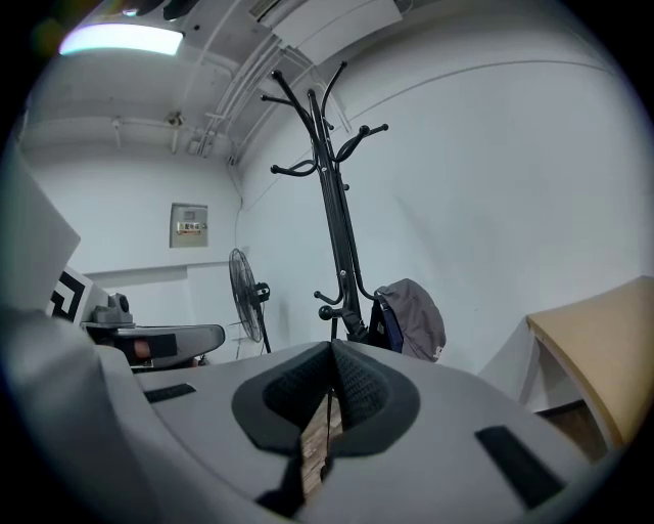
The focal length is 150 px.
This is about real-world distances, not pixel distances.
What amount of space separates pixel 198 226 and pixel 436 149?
8.012ft

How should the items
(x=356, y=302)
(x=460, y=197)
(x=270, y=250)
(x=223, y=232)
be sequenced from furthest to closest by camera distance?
1. (x=223, y=232)
2. (x=270, y=250)
3. (x=460, y=197)
4. (x=356, y=302)

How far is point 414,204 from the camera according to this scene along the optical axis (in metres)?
0.720

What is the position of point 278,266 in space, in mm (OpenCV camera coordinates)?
(-496, 17, 1472)

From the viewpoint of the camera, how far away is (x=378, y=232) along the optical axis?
0.850 metres

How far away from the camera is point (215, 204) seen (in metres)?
1.789

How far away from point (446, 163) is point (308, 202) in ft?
3.189

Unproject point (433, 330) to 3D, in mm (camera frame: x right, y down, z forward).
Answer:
(219, 136, 276)

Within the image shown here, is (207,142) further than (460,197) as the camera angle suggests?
Yes

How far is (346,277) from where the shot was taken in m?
0.322

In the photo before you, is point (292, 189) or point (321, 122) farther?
point (292, 189)

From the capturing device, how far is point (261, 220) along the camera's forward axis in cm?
166.4

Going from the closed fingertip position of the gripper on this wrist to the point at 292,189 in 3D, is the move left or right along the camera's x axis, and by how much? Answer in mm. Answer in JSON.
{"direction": "left", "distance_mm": 325}

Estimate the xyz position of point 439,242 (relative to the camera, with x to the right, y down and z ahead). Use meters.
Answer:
(0.536, -0.111, 0.656)

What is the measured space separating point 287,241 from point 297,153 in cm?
85.1

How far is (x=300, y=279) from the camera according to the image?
1279 mm

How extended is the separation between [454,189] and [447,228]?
0.200 metres

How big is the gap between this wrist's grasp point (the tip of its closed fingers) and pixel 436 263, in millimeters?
777

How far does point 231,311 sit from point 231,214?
1.353 m

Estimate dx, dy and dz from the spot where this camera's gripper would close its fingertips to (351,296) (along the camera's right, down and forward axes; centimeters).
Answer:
(5.3, 1.4, 21.8)

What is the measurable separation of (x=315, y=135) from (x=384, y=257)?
0.676 m

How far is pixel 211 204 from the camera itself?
1.747 m

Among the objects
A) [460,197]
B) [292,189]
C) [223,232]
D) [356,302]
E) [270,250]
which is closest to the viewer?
[356,302]

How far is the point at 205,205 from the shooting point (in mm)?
1690

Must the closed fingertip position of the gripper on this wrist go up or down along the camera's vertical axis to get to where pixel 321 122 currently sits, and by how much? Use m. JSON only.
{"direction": "up", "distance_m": 0.450}

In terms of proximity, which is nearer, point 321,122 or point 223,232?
point 321,122

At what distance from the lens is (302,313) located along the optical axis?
1.288m
